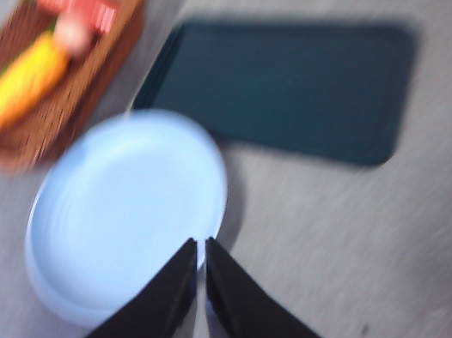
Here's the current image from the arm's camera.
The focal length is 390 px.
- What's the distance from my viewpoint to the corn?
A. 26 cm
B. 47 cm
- B.
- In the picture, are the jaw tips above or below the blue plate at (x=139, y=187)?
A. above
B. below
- B.
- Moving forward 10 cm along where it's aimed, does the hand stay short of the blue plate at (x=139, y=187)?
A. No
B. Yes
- B.
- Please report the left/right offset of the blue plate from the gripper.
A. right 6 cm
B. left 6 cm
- B.
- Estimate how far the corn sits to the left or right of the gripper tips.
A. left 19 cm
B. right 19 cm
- A.
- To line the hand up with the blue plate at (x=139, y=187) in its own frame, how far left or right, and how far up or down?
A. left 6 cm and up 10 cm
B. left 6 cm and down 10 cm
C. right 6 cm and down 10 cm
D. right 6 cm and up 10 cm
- B.
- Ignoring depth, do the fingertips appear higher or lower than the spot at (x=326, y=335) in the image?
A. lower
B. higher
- B.
